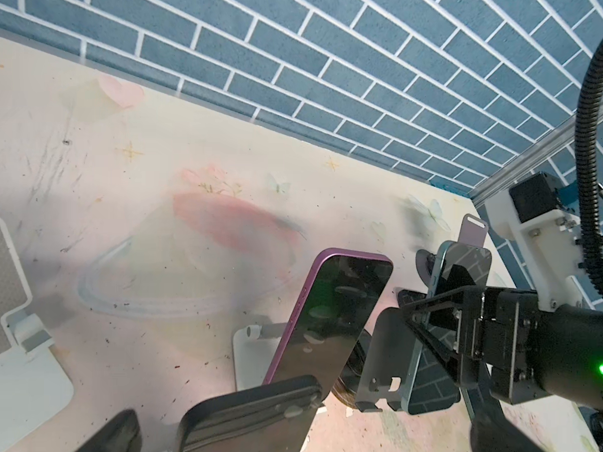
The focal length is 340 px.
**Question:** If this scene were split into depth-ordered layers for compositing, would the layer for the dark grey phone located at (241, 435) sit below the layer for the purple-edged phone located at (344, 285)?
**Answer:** no

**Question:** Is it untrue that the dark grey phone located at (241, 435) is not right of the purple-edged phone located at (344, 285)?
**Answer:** no

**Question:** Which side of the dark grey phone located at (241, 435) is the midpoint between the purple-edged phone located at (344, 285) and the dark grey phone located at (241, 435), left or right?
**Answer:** right

